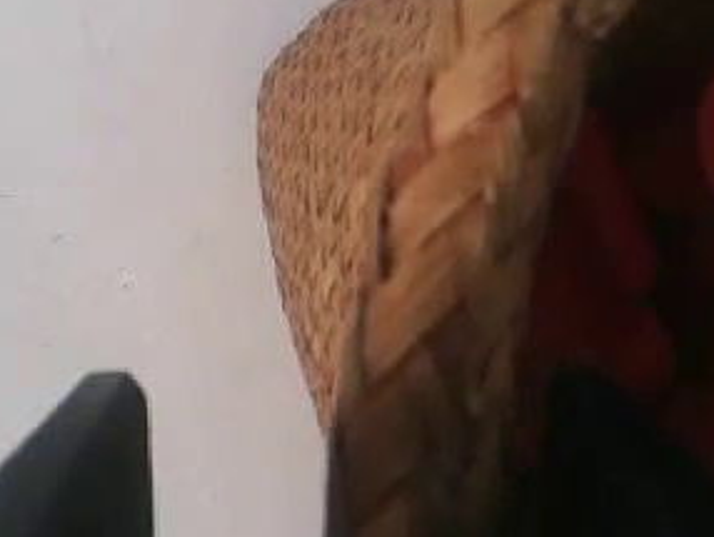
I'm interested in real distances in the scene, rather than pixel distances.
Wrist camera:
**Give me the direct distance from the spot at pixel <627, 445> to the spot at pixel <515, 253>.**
2.1 centimeters

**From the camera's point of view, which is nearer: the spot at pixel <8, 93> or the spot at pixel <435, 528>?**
The spot at pixel <435, 528>

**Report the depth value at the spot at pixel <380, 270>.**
9.8 centimeters

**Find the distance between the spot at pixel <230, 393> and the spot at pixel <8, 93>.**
9.5 centimeters

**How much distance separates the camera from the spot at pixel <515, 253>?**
9.8 centimeters

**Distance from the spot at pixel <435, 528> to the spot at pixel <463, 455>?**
0.6 centimeters

